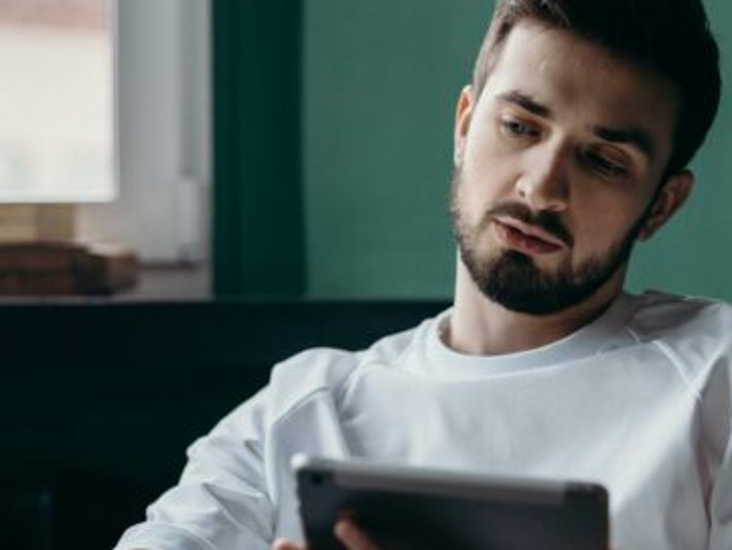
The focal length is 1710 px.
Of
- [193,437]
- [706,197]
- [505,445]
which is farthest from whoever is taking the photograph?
[193,437]

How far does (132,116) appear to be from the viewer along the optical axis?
92.3 inches

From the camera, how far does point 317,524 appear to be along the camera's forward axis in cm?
111

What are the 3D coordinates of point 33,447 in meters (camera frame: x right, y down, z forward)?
(-0.43, 0.22, 2.21)

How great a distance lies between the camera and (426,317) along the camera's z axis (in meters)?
1.94

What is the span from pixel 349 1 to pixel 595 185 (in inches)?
30.1

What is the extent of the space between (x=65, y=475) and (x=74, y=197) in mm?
506

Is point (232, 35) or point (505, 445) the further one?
point (232, 35)

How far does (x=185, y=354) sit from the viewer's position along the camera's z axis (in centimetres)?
205

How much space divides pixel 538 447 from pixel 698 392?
0.48 feet

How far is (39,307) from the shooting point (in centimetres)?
204

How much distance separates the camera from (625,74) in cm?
149

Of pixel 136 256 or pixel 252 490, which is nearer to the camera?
pixel 252 490

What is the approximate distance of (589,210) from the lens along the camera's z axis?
1487 mm

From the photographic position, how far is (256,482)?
1.58 meters

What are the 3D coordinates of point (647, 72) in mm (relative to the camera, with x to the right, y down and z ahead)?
(244, -175, 1489)

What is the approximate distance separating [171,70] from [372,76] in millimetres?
329

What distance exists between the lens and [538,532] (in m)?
1.05

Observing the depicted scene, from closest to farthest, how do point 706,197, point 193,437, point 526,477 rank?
1. point 526,477
2. point 706,197
3. point 193,437

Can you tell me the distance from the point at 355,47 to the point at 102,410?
1.85 ft

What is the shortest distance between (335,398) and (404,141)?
60cm

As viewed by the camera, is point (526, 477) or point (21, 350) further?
point (21, 350)

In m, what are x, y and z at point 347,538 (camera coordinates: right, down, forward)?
(-0.01, 0.17, 1.09)
